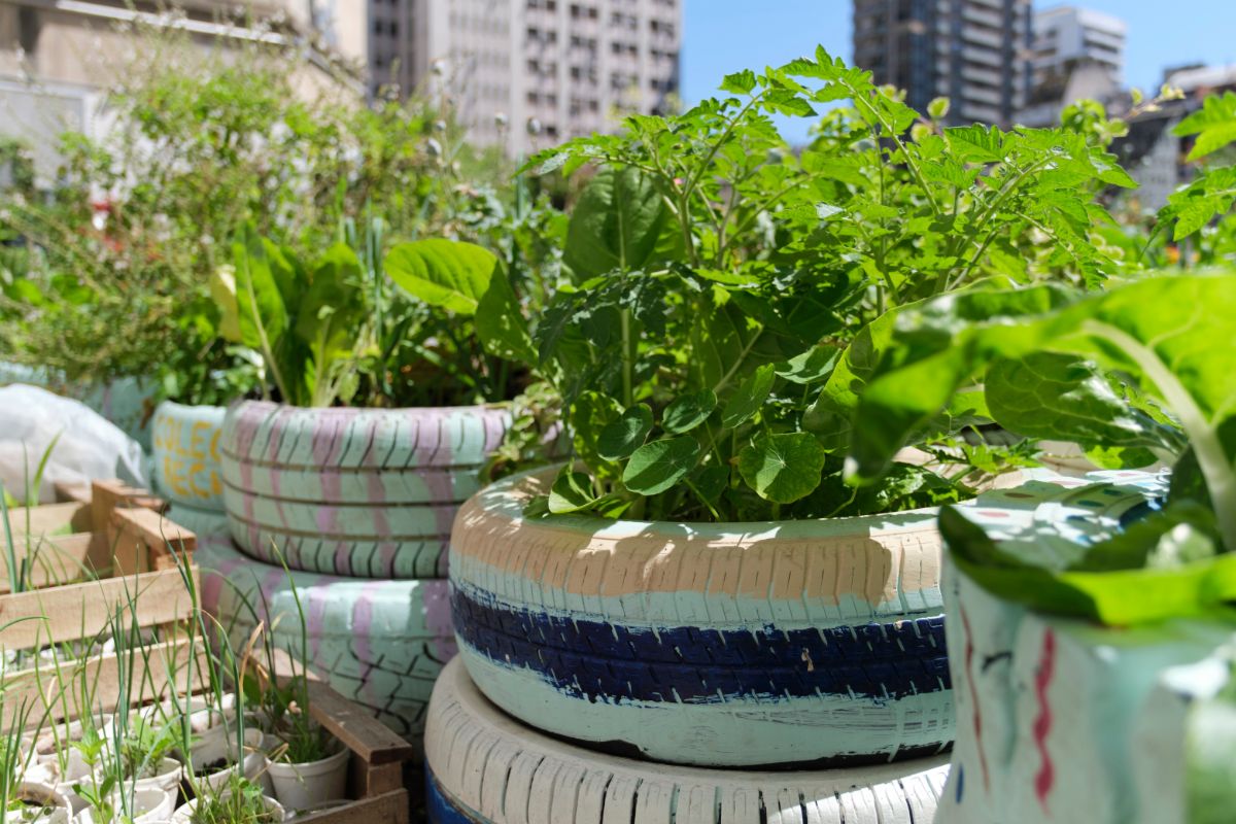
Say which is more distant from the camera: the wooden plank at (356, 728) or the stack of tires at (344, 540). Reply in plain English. The more distant is the stack of tires.
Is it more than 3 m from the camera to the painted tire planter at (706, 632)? no
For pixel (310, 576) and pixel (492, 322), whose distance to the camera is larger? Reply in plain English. It's pixel (310, 576).
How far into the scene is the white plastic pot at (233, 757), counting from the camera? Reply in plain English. Estimated at 1.79 m.
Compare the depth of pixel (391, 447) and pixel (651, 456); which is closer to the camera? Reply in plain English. Pixel (651, 456), it seems.
